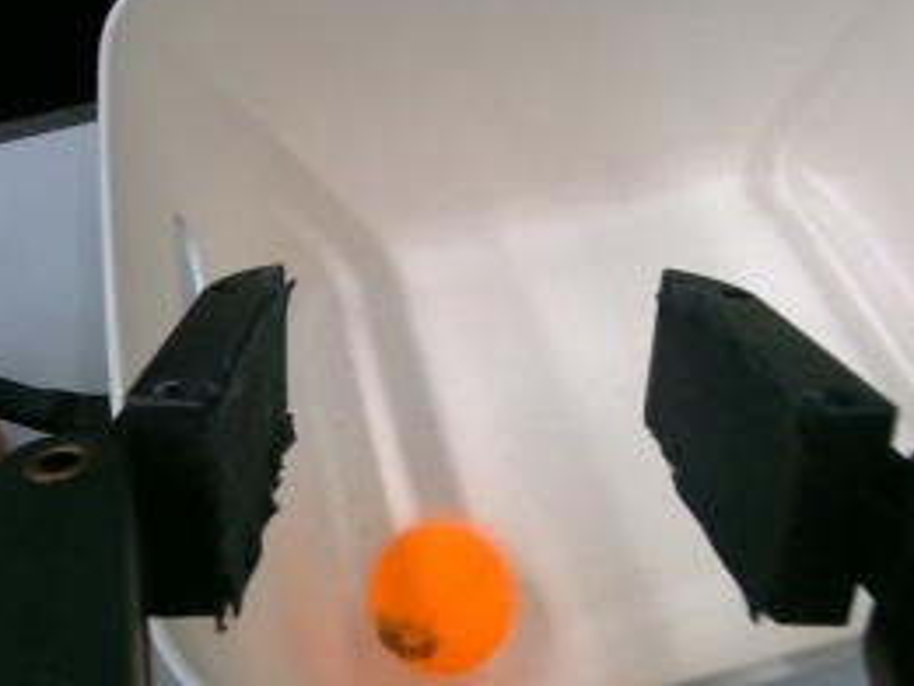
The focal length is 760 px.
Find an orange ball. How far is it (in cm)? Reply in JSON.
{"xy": [439, 593], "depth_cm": 23.4}
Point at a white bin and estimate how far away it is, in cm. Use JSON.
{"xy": [635, 110], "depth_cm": 28.1}
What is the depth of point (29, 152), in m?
0.349
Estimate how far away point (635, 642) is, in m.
0.229
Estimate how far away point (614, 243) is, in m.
0.303
